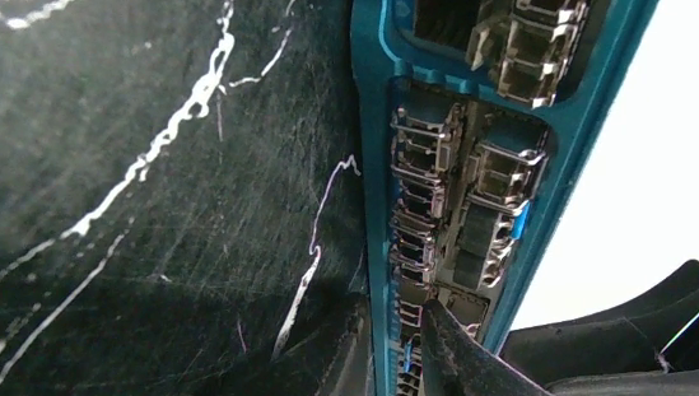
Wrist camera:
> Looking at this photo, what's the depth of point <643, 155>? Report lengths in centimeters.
82
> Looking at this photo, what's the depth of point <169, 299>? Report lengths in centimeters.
7
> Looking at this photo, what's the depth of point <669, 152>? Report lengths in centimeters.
79
